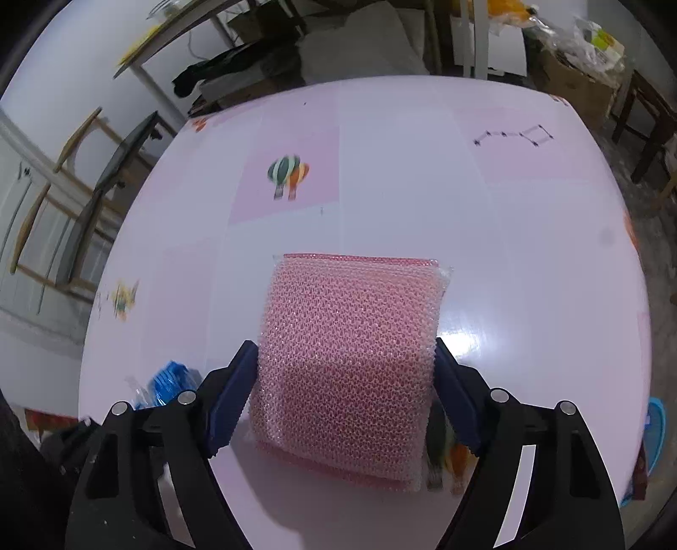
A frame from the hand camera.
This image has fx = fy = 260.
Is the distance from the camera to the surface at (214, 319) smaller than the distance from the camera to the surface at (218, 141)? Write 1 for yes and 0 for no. 1
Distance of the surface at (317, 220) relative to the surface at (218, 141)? 23.1 cm.
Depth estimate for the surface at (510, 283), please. 13.0 cm.
